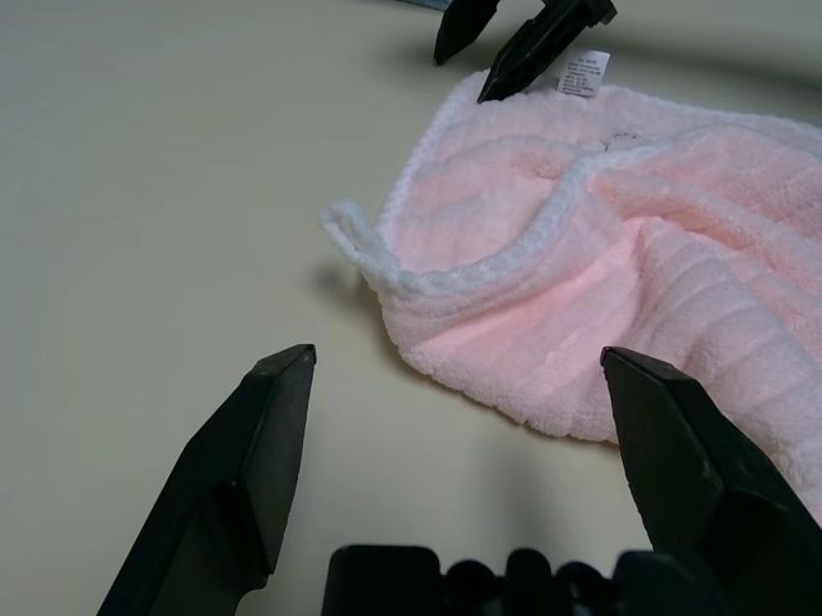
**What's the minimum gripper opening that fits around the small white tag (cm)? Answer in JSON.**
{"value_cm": 2.3}

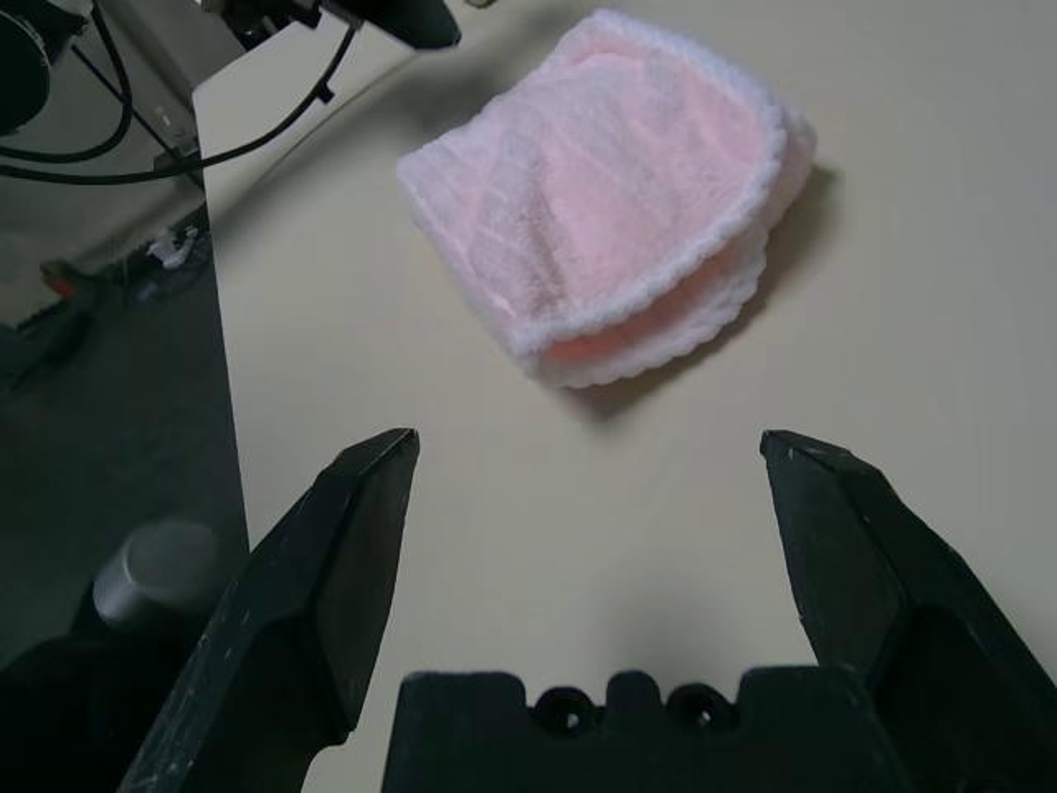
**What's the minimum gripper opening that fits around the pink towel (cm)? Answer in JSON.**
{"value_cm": 12.6}

